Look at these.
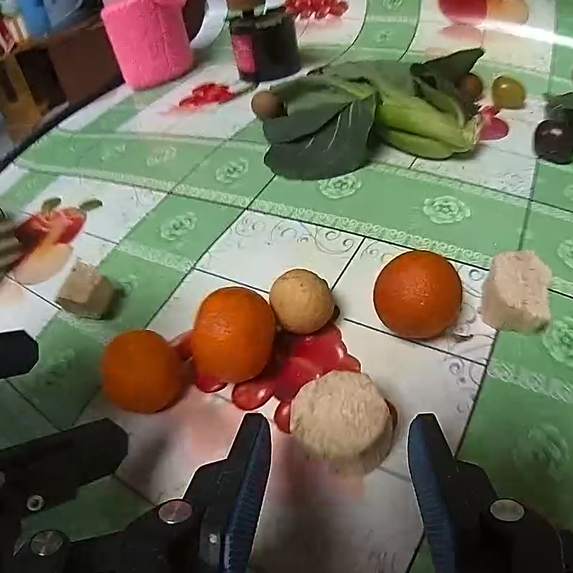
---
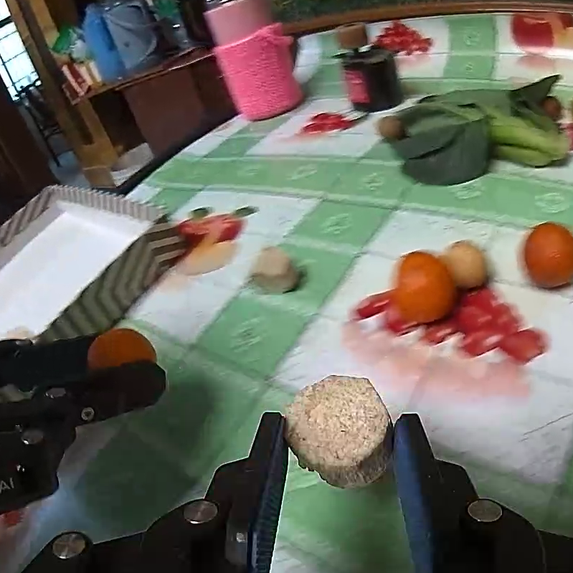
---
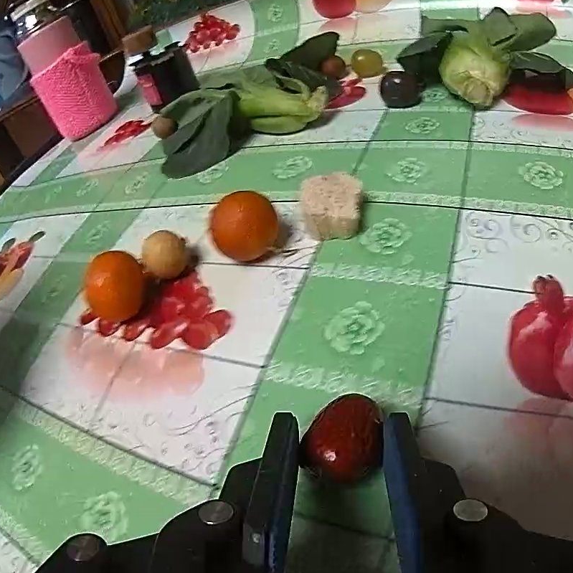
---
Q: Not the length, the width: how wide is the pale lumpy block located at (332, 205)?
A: Approximately 2.7 cm
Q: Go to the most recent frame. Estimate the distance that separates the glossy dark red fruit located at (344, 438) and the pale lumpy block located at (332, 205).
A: Approximately 10.6 cm
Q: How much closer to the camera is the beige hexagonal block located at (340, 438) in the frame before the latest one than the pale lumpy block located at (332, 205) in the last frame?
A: 7.0 cm
